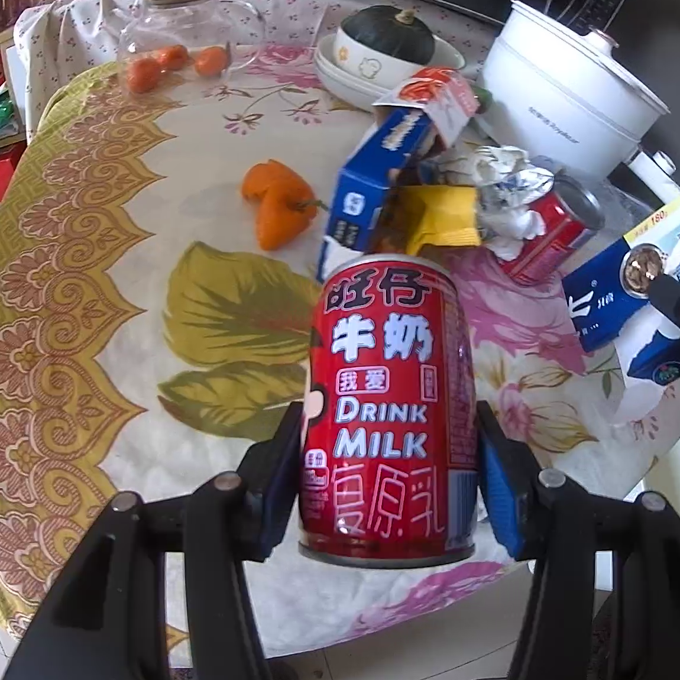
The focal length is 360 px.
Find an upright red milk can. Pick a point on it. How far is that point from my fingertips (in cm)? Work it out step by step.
Where the fingertips would meet: pixel (386, 413), depth ≈ 13.1 cm
Upright red milk can: pixel (397, 395), depth ≈ 8.7 cm
Ahead = object depth − fingertip depth = 8.7 − 13.1 = -4.4 cm
Right of the fingertips ≈ 0.3 cm
Down from the fingertips ≈ -1.6 cm
Straight-line distance = √(ahead² + right² + down²) = √((-4.4)² + 0.3² + (-1.6)²) = 4.7 cm
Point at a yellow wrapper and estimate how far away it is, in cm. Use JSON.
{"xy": [444, 219], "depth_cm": 19.2}
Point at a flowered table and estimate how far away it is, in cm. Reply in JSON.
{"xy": [107, 278], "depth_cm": 17.8}
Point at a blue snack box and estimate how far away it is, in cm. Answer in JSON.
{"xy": [367, 183], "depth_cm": 15.6}
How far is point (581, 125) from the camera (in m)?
0.305
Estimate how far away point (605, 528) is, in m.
0.063
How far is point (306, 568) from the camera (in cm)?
14.3
